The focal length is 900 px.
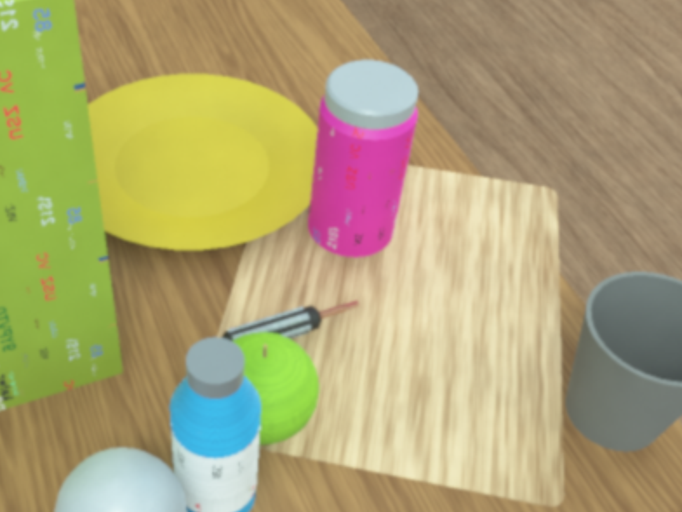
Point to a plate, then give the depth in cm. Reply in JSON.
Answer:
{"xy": [200, 161], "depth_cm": 75.6}

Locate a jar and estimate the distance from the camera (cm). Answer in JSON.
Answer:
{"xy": [361, 157], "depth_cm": 62.2}

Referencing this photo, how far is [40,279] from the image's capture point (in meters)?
0.507

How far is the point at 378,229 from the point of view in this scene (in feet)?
2.222

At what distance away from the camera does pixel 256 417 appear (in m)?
0.476

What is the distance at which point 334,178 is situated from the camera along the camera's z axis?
2.110 feet

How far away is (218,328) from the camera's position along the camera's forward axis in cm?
63.8

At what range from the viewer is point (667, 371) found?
0.615 m
